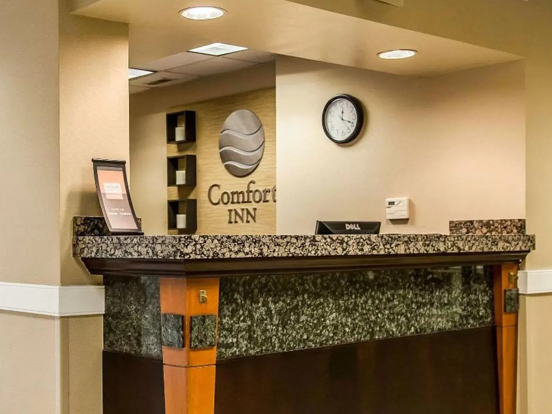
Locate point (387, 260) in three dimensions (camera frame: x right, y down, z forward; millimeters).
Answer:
(476, 229, 3624)

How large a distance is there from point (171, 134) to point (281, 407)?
4192 millimetres

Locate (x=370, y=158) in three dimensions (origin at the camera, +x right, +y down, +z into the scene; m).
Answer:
(0.58, -0.30, 5.23)

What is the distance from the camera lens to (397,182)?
5068mm

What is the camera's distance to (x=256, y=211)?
635cm

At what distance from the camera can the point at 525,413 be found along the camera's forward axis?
4518mm

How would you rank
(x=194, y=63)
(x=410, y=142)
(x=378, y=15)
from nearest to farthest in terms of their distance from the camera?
(x=378, y=15), (x=410, y=142), (x=194, y=63)

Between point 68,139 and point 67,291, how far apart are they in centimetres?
63

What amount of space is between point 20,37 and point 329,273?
1.69m

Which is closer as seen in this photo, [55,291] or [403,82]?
[55,291]

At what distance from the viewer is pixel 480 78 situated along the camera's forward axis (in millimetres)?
4700

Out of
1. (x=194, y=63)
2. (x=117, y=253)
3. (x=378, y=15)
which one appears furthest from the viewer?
(x=194, y=63)

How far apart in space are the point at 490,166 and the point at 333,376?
5.51 ft

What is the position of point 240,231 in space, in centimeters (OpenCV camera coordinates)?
(-28, 19, 652)

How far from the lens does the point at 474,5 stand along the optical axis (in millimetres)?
4275

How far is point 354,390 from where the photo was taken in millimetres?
3678

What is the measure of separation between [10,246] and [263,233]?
308cm

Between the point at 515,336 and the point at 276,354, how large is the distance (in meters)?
1.76

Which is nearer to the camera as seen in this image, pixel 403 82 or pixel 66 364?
pixel 66 364

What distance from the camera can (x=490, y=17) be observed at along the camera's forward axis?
435 centimetres

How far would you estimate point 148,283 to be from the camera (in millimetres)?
3224

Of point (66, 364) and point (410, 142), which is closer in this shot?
point (66, 364)

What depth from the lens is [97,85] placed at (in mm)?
3491
